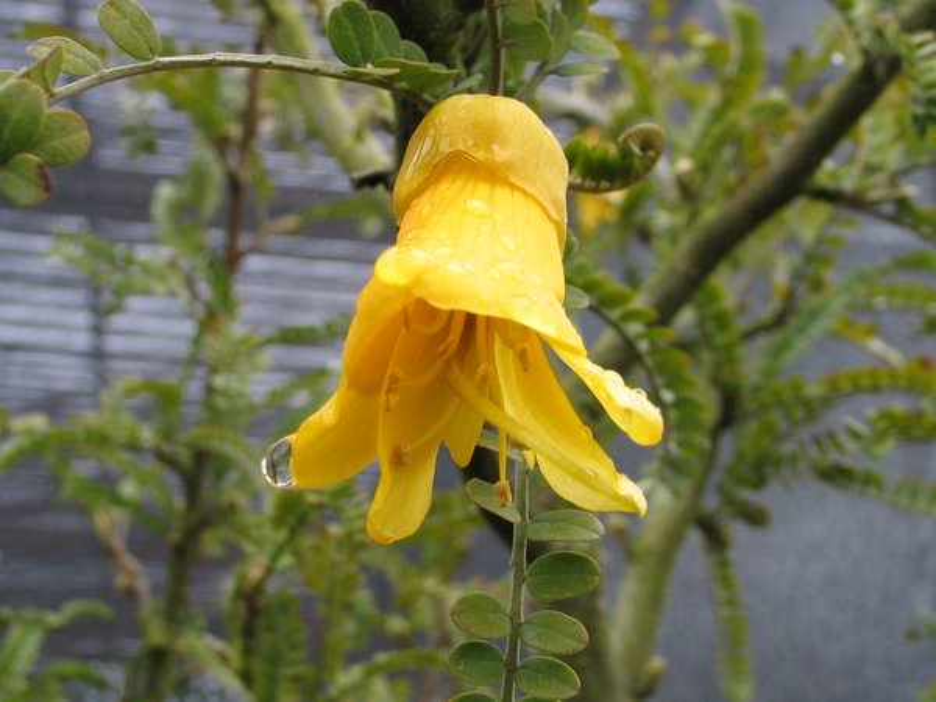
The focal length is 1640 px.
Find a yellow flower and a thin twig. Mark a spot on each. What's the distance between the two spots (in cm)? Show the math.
Yellow flower: pixel (470, 326), depth ≈ 17.3 cm
Thin twig: pixel (239, 64), depth ≈ 15.5 cm
Difference in the image plane ≈ 3.3 cm
Depth difference = 17.3 − 15.5 = 1.8 cm
Straight-line distance = √(difference in the image plane² + depth difference²) = √(3.3² + 1.8²) = 3.8 cm
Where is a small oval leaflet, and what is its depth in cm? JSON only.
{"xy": [565, 526], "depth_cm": 16.4}
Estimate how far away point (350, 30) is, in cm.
16.3
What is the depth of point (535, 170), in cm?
17.0
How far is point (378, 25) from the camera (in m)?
0.165
